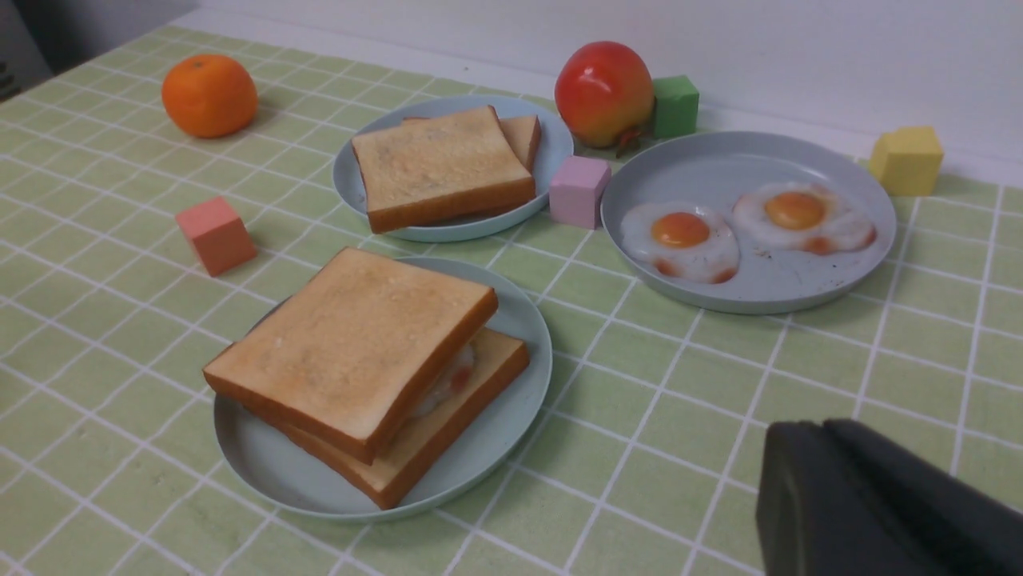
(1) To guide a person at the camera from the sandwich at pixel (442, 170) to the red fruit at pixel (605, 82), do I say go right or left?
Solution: right
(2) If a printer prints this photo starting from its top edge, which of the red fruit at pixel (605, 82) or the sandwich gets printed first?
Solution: the red fruit
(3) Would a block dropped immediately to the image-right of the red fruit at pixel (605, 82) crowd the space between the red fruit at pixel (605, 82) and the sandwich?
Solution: no
